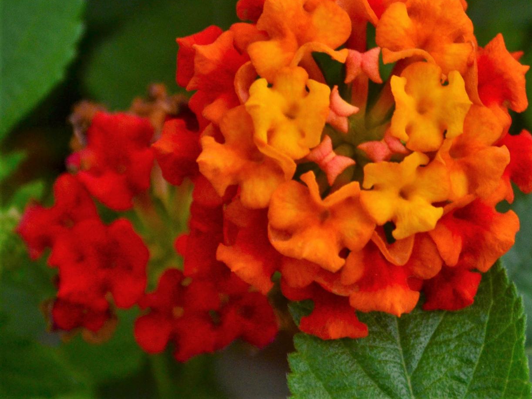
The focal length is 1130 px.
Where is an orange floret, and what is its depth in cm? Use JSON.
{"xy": [317, 222], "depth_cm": 9.4}
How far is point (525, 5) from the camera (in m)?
0.161
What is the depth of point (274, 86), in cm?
9.6
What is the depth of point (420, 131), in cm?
9.5
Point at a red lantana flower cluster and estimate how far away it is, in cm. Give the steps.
Pixel: (127, 253)
Edges: (73, 117), (209, 352)
Size in the image = sqrt((209 - 73)^2 + (352 - 117)^2) = 272 px
True size: about 2.6 cm
Depth = focal length * true size / size in the image = 1130 * 2.6 / 272 = 10.8 cm
